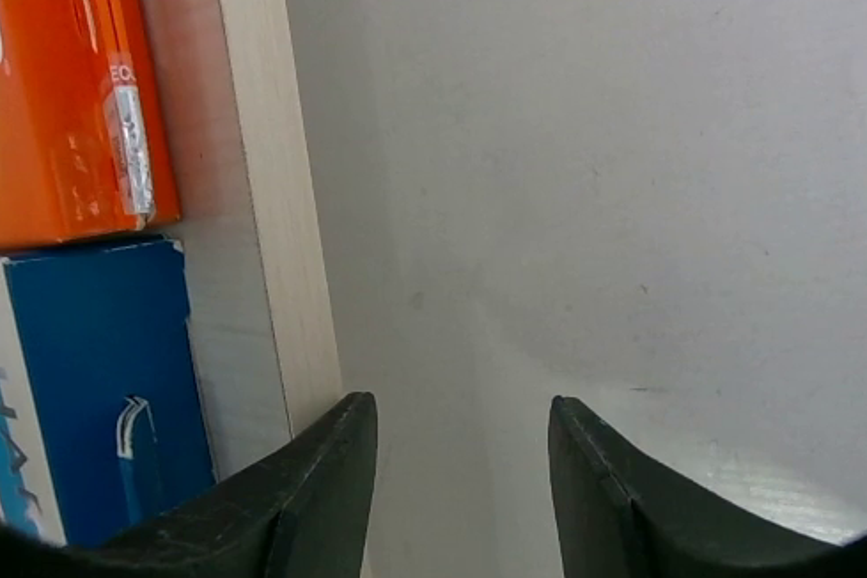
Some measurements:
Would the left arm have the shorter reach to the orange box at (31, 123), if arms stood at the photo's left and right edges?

yes

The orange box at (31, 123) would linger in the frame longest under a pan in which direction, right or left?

left

